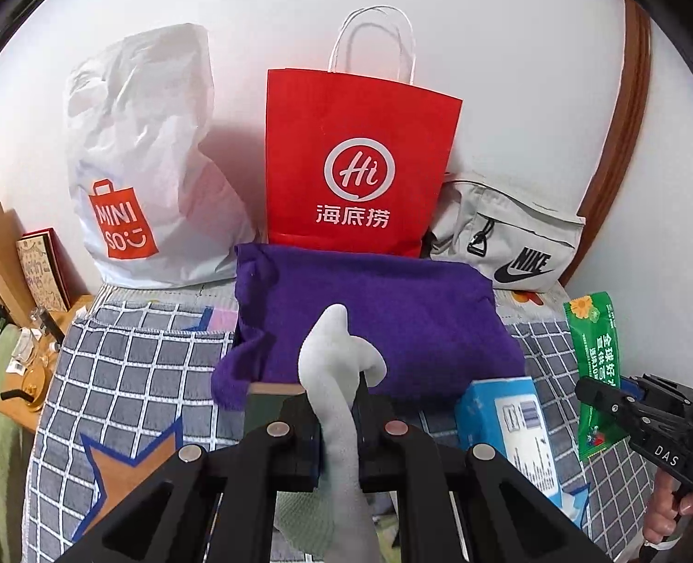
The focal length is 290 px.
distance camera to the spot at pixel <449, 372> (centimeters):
31.2
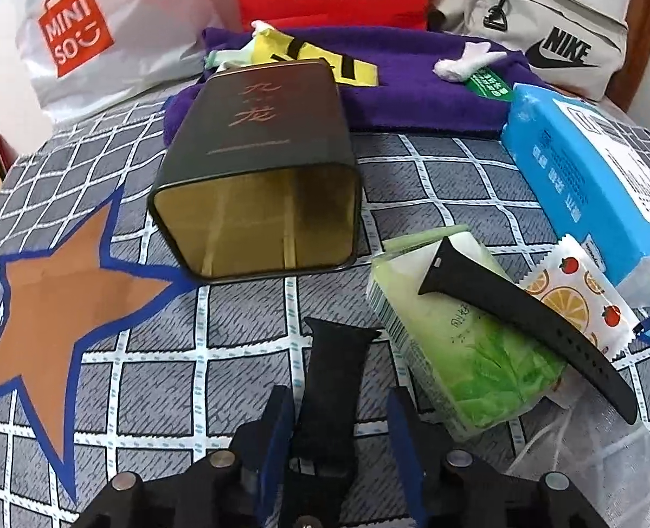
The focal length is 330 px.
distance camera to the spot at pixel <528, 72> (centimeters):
27.8
